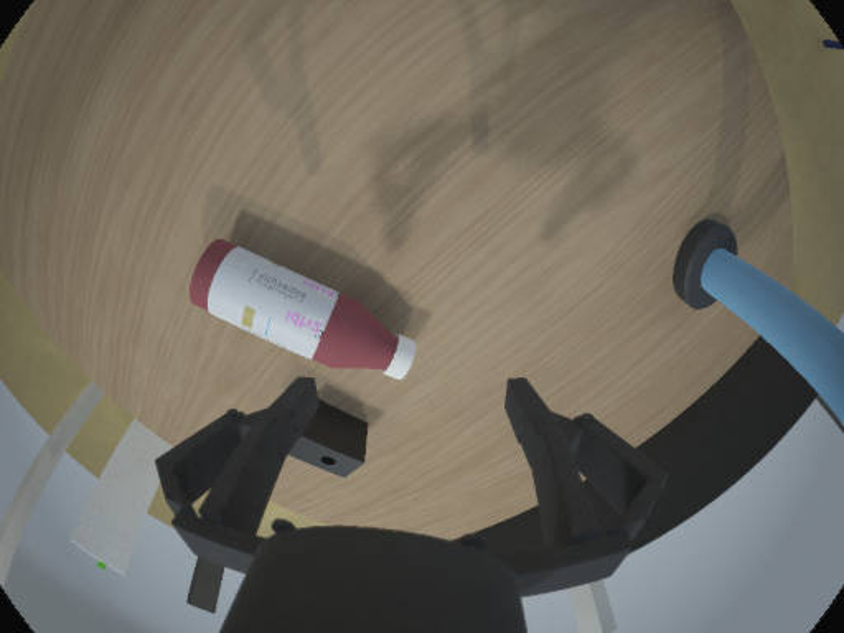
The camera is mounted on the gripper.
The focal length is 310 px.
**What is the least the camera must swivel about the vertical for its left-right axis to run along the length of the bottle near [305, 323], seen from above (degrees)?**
30

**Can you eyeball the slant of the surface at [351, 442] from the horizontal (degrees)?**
90

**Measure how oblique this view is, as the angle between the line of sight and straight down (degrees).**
31

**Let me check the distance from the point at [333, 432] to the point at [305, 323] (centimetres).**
12.6

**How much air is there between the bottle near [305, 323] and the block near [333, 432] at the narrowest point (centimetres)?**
7.2

